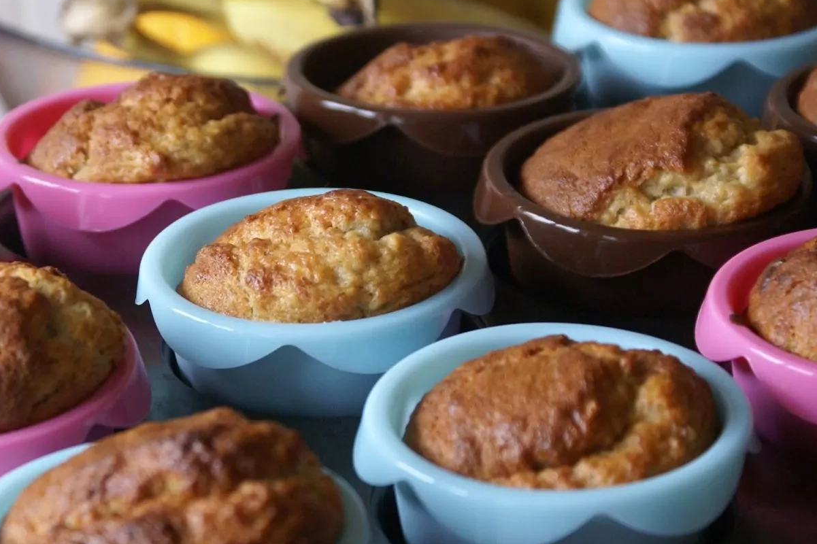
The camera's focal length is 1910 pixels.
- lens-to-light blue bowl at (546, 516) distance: 36.8 cm.
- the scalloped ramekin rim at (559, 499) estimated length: 7.8 cm.
